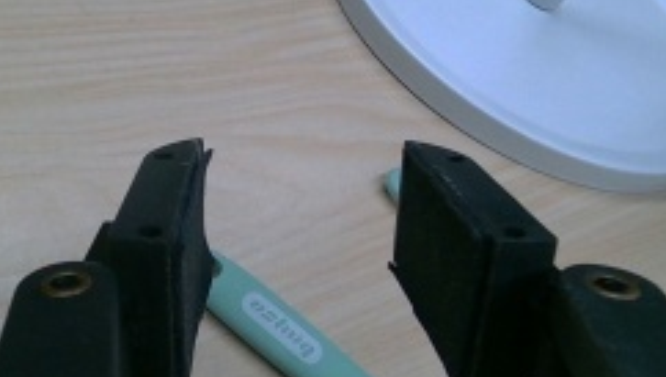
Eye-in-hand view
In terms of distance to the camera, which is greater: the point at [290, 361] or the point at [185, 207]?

the point at [290, 361]

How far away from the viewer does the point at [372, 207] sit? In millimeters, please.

approx. 198 millimetres

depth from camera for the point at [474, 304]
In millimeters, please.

approx. 84 millimetres

